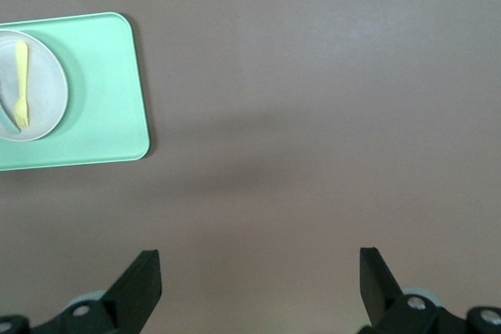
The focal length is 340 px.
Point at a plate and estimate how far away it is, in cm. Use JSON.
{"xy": [47, 85], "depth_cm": 61.5}
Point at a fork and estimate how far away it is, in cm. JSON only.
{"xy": [22, 50], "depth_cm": 60.0}
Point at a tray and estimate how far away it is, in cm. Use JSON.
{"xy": [102, 128], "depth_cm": 62.5}
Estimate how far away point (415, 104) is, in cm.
58.9
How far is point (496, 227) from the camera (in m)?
0.619
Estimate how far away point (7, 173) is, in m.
0.654
